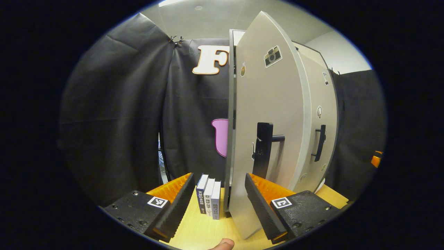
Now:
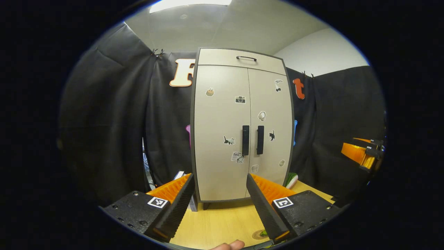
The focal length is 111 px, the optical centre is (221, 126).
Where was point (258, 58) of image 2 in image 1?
[297, 46]
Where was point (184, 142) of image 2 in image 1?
[209, 139]
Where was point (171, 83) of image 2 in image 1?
[194, 70]
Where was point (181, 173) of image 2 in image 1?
[205, 176]
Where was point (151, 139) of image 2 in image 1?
[168, 135]
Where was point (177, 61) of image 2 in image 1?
[199, 47]
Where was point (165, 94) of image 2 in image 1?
[187, 83]
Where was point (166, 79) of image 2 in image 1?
[187, 67]
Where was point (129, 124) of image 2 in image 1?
[142, 118]
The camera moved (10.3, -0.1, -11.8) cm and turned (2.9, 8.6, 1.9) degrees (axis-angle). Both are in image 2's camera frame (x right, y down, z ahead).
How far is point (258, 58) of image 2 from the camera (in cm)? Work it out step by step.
Same point in image 1: (297, 46)
Lens distortion: too large to triangulate
Estimated depth ≈ 49.0 cm
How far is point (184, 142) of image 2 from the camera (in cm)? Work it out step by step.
Same point in image 1: (209, 139)
Lens distortion: small
Corrected for the turn = (209, 139) rotated by (-2.9, -8.6, -1.9) degrees = (192, 146)
Disparity in x = 192 - 184 = 8 px, too small to triangulate
Estimated depth ≈ 81.0 cm
